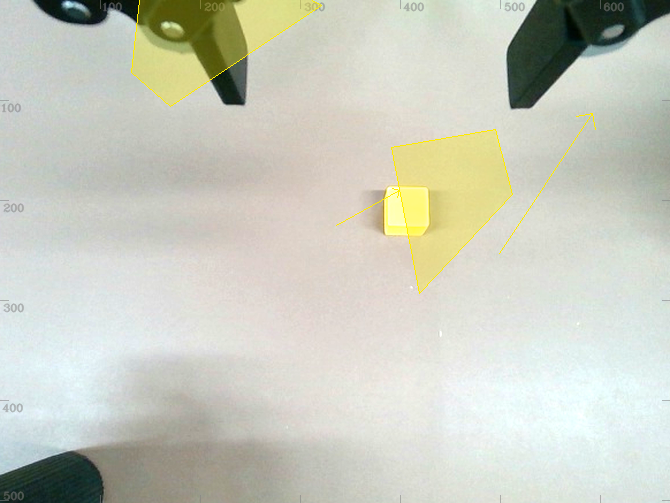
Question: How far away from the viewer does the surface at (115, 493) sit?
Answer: about 529 mm

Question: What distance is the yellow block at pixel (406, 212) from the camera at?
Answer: about 535 mm

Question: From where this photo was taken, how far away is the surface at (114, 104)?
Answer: about 635 mm

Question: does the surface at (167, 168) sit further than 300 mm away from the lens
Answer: yes

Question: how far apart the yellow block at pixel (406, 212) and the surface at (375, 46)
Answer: about 271 mm

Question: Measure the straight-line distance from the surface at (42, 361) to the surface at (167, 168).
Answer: about 294 mm

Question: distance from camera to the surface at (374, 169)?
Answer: about 602 mm

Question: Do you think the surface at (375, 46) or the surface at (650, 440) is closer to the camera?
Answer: the surface at (650, 440)

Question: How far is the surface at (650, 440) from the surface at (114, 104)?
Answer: about 825 mm

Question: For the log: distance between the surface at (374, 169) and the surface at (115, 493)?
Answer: about 514 mm

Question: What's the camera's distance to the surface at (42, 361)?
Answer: about 564 mm

